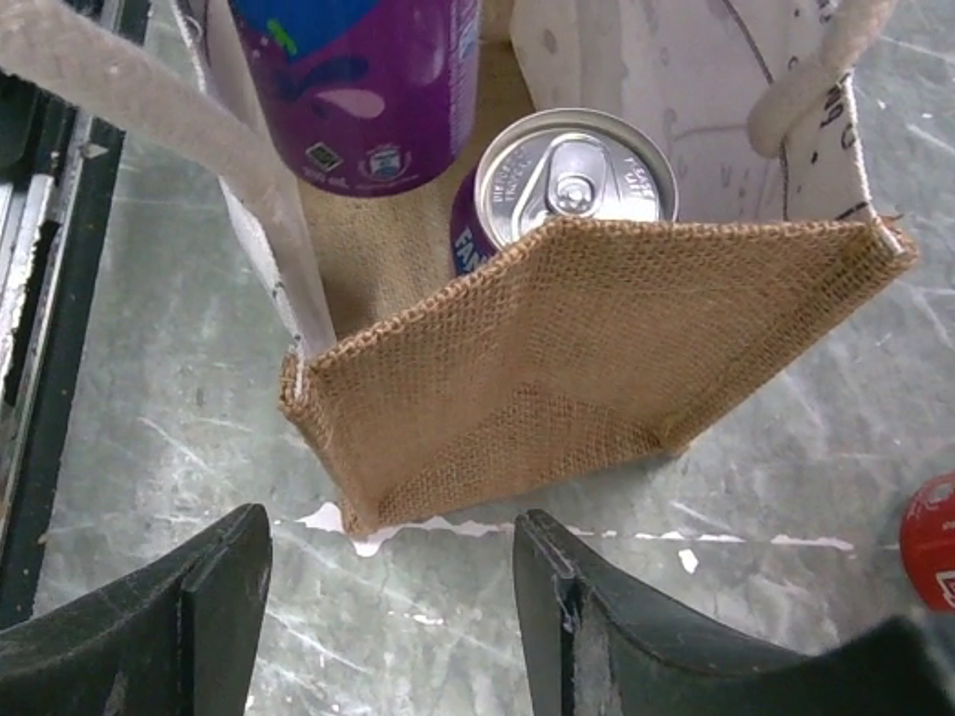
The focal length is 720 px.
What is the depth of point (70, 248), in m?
0.331
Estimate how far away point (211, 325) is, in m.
0.311
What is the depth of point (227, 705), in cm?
11.4
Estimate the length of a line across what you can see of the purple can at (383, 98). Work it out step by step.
True size ~ 5.9 cm
Endpoints: (260, 98), (474, 98)
Size in pixels = 474 - 260 = 214 px
